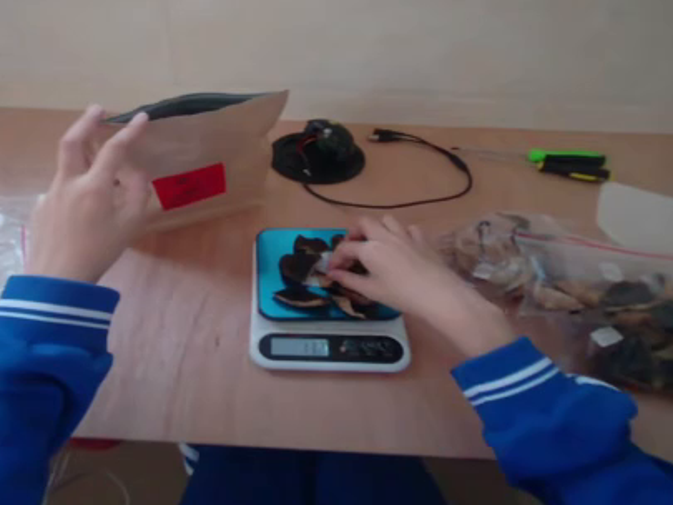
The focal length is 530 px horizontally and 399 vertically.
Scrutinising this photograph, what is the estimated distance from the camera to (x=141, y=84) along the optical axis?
641 mm

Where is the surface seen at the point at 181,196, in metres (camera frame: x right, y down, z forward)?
(-0.146, -0.070, 0.480)

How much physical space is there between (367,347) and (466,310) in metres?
0.133

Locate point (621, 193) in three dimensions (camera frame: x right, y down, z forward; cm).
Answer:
(33.5, -10.0, 68.5)

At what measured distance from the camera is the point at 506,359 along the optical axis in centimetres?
37.3

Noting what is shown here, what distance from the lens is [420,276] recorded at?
0.399 m

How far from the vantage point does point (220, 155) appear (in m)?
0.443

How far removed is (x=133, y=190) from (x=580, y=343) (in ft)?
1.331

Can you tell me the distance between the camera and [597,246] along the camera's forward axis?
1.827 feet

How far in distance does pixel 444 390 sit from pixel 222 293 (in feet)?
0.711

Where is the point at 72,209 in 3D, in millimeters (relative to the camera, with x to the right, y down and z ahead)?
(-167, -35, 316)

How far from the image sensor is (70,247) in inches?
12.34

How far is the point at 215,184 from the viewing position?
0.479 meters

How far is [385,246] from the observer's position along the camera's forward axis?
1.392 feet

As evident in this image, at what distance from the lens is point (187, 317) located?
0.499 meters
